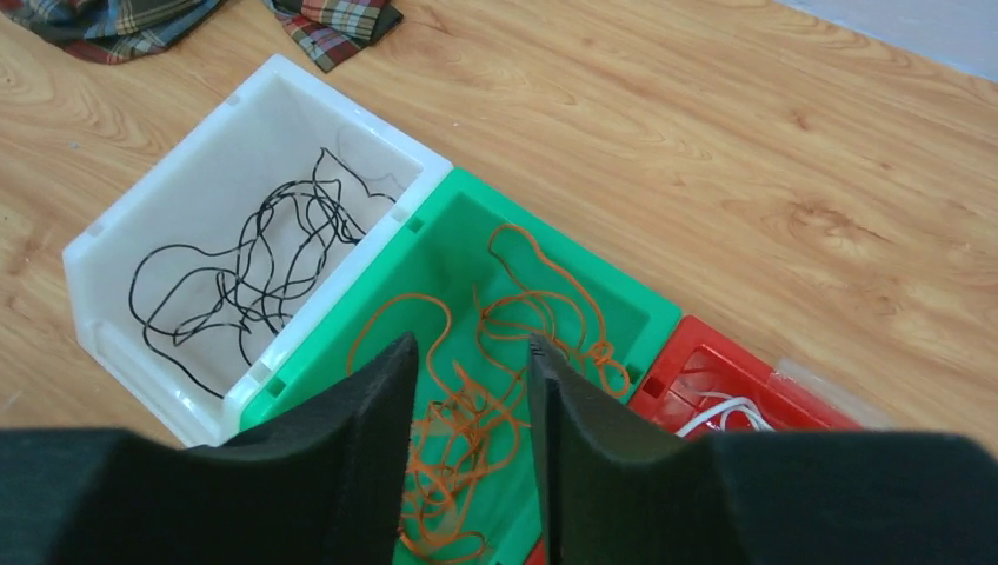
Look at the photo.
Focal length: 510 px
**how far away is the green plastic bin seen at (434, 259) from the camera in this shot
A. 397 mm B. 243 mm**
B

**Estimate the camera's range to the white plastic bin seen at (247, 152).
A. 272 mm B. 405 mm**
A

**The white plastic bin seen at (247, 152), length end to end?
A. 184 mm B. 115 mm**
A

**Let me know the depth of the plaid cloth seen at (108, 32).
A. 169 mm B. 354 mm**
B

